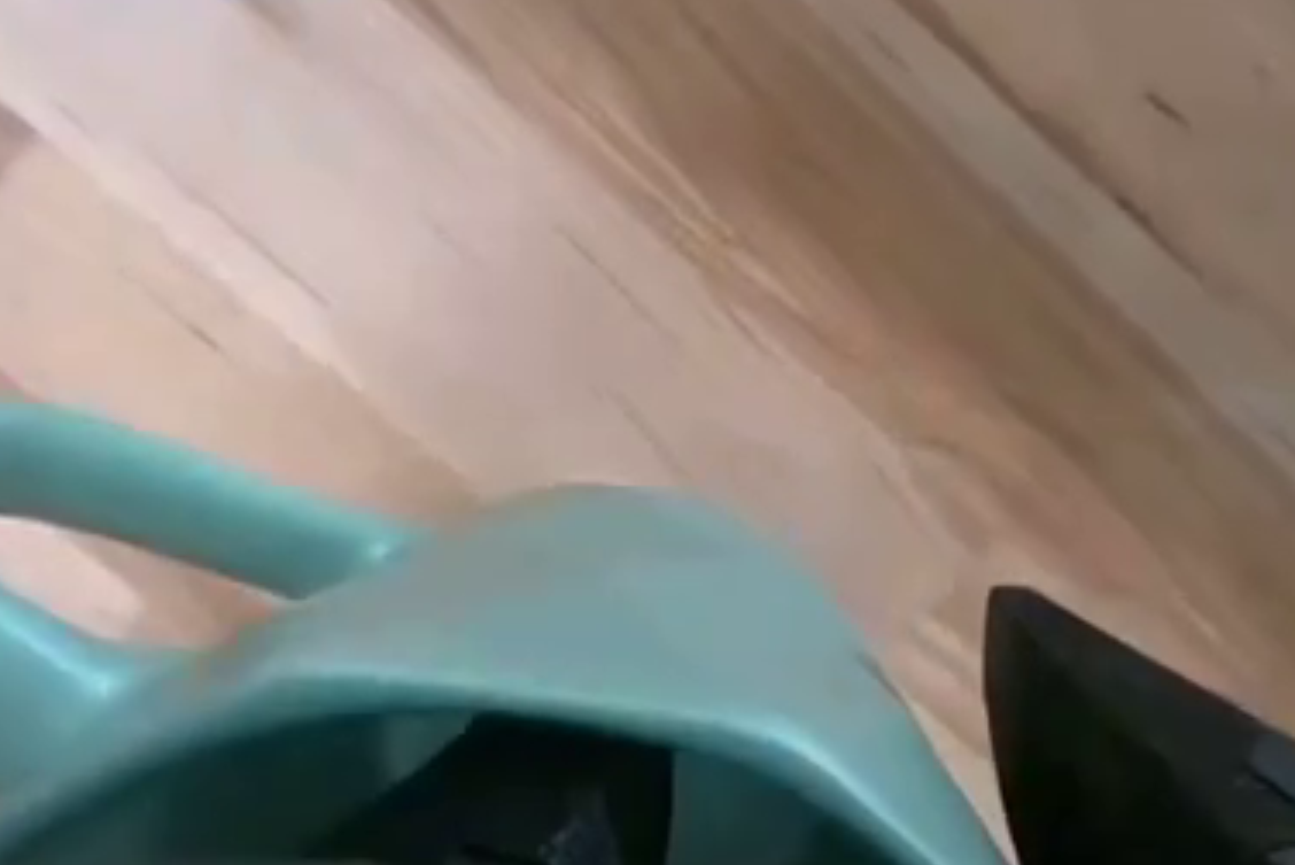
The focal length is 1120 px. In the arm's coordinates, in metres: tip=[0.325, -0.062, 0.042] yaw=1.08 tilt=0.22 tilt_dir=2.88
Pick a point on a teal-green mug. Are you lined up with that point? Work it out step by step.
Teal-green mug: at (594, 611)
Where the gripper would land: (832, 526)
Error right in the picture ≈ -0.023 m
Error up in the picture ≈ 0.006 m, after correcting for the viewing angle (in raw pixels, the point is below the landing spot)
Picture right, in the arm's axes = (cos(yaw), sin(yaw)) = (cos(1.08), sin(1.08)) = (0.471, 0.882)
Picture up, in the arm's axes = (-sin(yaw), cos(yaw)) = (-0.882, 0.471)
Move = error right · picture right + error up · picture up = -0.023 · (0.471, 0.882) + 0.006 · (-0.882, 0.471) = (-0.016, -0.017) m
New position = tip + move = (0.325, -0.062) + (-0.016, -0.017) = (0.309, -0.079) m
Distance to move = √((-0.016)² + (-0.017)²) = 0.023 m
Lined up (within 0.02 m)? 0.023 ≥ 0.02, so no
